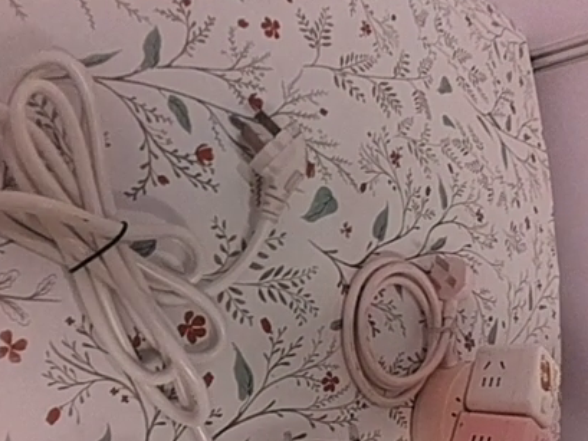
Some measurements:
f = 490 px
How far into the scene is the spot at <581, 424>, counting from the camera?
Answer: 589 millimetres
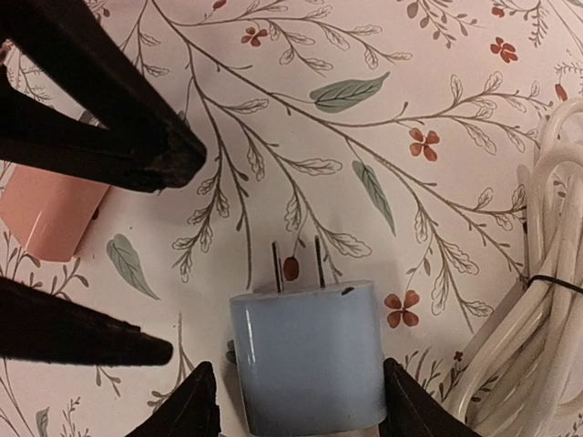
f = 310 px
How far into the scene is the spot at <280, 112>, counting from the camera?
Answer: 116 millimetres
